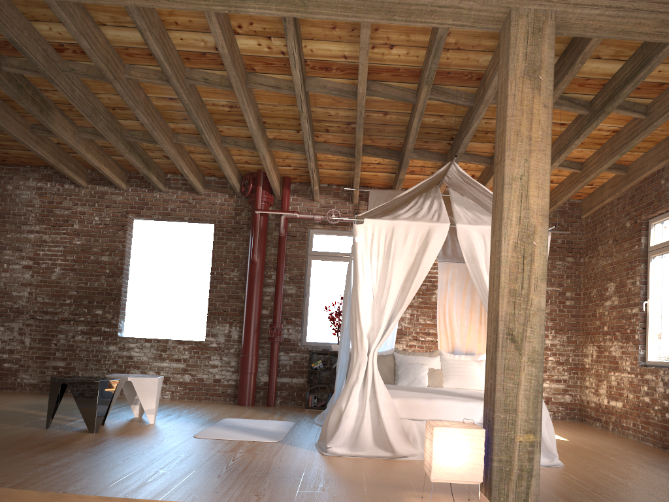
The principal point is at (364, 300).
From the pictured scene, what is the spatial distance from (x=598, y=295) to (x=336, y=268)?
12.6ft

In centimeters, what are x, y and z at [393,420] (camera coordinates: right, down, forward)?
(27, 106, 510)

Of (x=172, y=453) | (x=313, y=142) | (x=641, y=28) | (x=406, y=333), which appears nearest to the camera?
(x=641, y=28)

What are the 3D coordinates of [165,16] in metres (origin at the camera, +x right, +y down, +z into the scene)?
(-1.65, -2.36, 4.79)

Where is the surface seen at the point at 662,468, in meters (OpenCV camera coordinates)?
(2.70, 1.51, 5.18)

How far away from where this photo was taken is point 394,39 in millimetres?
4936

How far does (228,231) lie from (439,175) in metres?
4.25

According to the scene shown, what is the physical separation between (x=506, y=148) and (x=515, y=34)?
0.73 metres

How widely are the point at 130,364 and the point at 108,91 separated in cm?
402

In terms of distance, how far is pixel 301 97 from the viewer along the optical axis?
217 inches

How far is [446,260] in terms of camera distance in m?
7.45

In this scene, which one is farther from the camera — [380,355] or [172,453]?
[380,355]

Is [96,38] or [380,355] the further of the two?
[380,355]

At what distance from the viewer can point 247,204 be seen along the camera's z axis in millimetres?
8747

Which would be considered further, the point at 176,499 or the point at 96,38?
the point at 96,38

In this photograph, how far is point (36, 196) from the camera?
8667mm

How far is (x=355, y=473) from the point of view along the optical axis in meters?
4.28

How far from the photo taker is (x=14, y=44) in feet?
15.9

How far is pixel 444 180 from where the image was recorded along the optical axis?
5.90 metres

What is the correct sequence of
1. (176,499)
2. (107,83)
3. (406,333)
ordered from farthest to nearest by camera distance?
1. (406,333)
2. (107,83)
3. (176,499)

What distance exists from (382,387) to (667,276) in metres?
3.75

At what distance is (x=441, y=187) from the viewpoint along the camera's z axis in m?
7.84

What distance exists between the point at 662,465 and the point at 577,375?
135 inches
